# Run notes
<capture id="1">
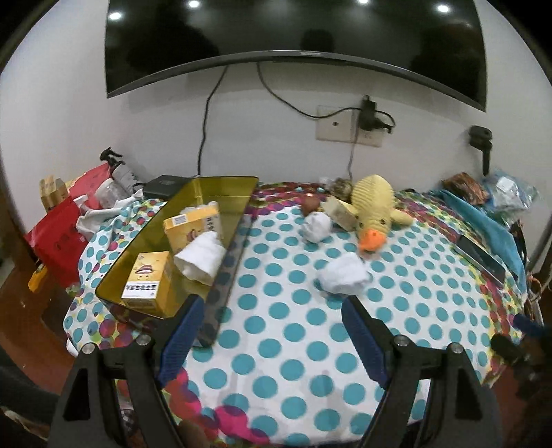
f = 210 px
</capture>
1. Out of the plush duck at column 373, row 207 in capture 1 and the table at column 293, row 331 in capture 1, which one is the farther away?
the plush duck
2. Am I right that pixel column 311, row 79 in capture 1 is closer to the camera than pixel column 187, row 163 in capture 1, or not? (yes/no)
yes
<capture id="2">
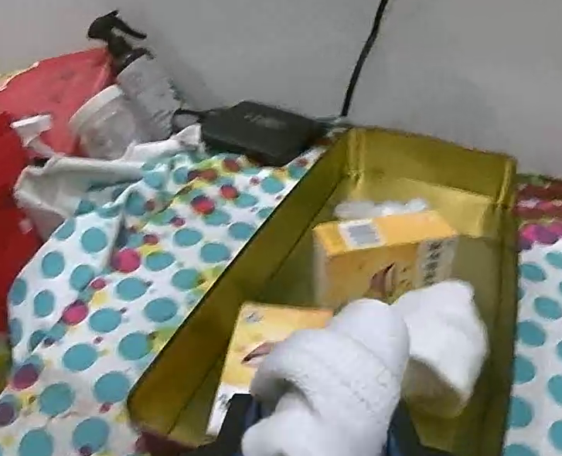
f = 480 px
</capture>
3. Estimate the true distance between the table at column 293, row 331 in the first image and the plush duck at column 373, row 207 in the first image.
233 millimetres
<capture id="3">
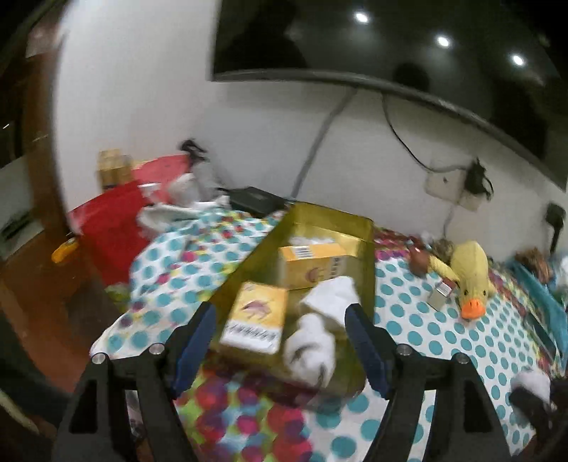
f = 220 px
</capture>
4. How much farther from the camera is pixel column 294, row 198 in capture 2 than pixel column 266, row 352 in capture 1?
131 millimetres
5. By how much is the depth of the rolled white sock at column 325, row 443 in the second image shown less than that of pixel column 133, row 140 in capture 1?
384 millimetres
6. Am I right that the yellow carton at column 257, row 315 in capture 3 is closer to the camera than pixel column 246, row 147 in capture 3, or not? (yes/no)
yes
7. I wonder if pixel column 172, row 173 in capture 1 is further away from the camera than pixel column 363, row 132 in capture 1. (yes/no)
yes
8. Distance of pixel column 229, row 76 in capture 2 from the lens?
563 millimetres
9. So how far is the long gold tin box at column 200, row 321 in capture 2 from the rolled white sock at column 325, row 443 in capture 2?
153 millimetres
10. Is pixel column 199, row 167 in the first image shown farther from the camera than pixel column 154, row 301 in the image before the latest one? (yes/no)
yes
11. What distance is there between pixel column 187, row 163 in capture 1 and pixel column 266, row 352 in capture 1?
512 millimetres
